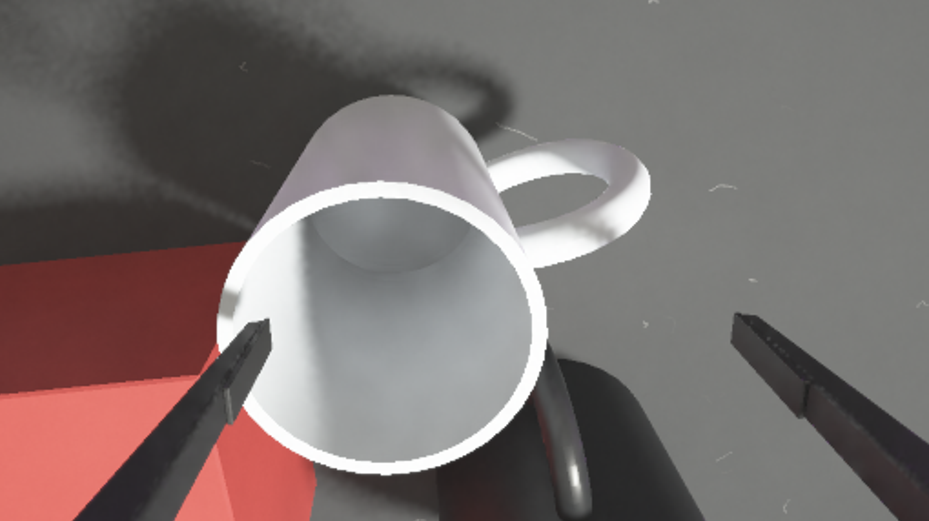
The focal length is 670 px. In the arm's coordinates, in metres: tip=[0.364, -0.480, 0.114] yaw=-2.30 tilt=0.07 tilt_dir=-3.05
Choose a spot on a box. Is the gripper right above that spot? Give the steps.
Box: pixel (11, 452)
Going straight down, the gripper lands at: (457, 175)
Gap right in the picture ≈ -0.113 m
Gap up in the picture ≈ -0.040 m
Picture right, in the arm's axes = (cos(yaw), sin(yaw)) = (cos(-2.30), sin(-2.30)) = (-0.666, -0.746)
Picture up, in the arm's axes = (-sin(yaw), cos(yaw)) = (0.746, -0.666)
Move = gap right · picture right + gap up · picture up = -0.113 · (-0.666, -0.746) + (-0.040) · (0.746, -0.666) = (0.045, 0.111) m
Goal = tip + move = (0.364, -0.480) + (0.045, 0.111) = (0.409, -0.369) m
Length of the move = √(0.045² + 0.111²) = 0.120 m
Lined up (within 0.02 m)? 0.120 ≥ 0.02, so no
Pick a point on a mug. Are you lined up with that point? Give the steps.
Mug: pixel (408, 285)
Going straight down, the gripper lands at: (457, 175)
Gap right in the picture ≈ -0.018 m
Gap up in the picture ≈ -0.035 m
Picture right, in the arm's axes = (cos(yaw), sin(yaw)) = (cos(-2.30), sin(-2.30)) = (-0.666, -0.746)
Picture up, in the arm's axes = (-sin(yaw), cos(yaw)) = (0.746, -0.666)
Move = gap right · picture right + gap up · picture up = -0.018 · (-0.666, -0.746) + (-0.035) · (0.746, -0.666) = (-0.014, 0.037) m
Goal = tip + move = (0.364, -0.480) + (-0.014, 0.037) = (0.350, -0.443) m
Length of the move = √((-0.014)² + 0.037²) = 0.040 m
Lined up (within 0.02 m)? 0.040 ≥ 0.02, so no
